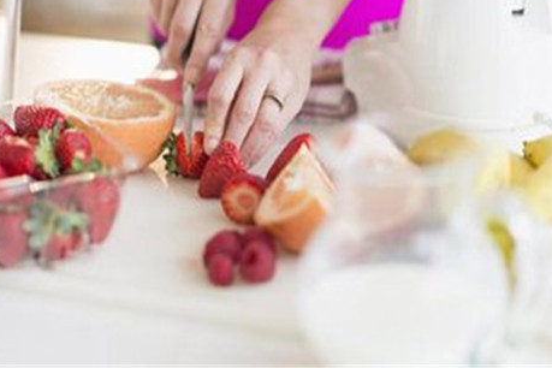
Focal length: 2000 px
If I'm looking through this camera, how far away is the knife at (188,90)? Answer: 1.73 m
ok so the strawberry at (28,156) and the glass pitcher at (420,269), which one is further away from the camera in this shot Answer: the strawberry
So is the chopped fruit at (116,118) further from the camera than 4 m, would you say? (yes/no) Answer: no
I want to know how far the banana at (460,150) is from the camera. Answer: 1.42 m
I need to know: is the spot at (206,282) nearer the camera than the spot at (233,94) is? (yes/no) Answer: yes
I need to know if the spot at (254,278) is closer than 2.2 m to the camera. (yes/no) Answer: yes
Let me know the depth of the spot at (18,238). Answer: 1.44 m
